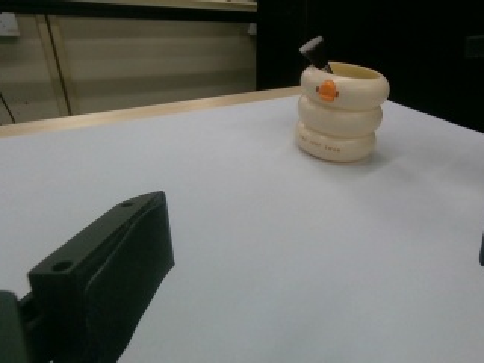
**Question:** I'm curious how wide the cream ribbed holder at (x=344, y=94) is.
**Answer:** Around 9.6 cm, I'd say.

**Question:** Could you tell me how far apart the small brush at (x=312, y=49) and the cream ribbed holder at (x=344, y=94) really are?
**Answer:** approx 6.5 cm

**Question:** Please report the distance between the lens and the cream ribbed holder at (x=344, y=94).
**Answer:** The cream ribbed holder at (x=344, y=94) sits about 34.3 cm away.

